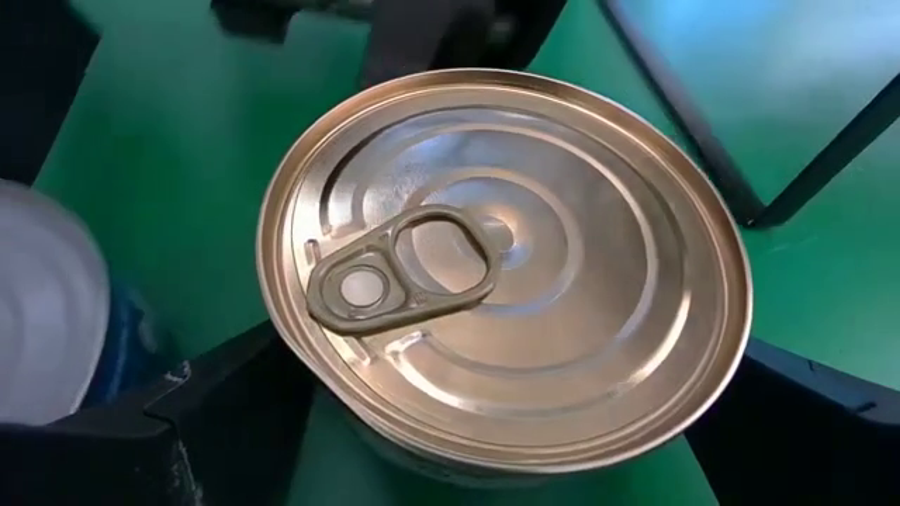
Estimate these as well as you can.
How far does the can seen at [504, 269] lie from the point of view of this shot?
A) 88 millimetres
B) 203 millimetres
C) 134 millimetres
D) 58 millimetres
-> A
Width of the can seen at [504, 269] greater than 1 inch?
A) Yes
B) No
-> A
